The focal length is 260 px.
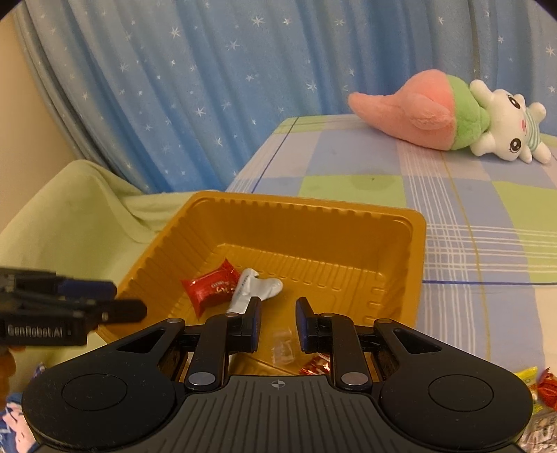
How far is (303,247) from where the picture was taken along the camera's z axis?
0.928ft

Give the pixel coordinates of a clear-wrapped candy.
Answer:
[284, 348]

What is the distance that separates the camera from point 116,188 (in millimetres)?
958

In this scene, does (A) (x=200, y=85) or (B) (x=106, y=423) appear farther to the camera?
(A) (x=200, y=85)

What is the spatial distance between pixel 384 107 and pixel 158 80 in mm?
734

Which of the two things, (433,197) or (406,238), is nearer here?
(406,238)

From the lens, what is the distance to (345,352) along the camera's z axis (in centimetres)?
6.9

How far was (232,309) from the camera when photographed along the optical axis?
0.778ft

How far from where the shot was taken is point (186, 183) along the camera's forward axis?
1001mm

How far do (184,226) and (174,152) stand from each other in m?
0.73

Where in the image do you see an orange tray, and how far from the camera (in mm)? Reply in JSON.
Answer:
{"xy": [313, 206], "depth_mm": 248}

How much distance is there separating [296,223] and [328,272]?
61 mm

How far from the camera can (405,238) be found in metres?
0.21

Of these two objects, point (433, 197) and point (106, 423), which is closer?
point (106, 423)

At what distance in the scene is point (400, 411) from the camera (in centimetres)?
4.3

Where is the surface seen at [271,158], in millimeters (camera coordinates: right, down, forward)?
(-13, -154, 468)

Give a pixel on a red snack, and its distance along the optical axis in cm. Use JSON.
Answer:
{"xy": [212, 288], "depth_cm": 25.6}

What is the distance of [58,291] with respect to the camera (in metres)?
0.16

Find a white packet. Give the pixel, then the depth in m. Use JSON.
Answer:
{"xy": [258, 288], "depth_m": 0.248}

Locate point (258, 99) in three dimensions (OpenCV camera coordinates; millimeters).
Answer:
(-52, -388, 638)

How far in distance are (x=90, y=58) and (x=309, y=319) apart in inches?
45.71
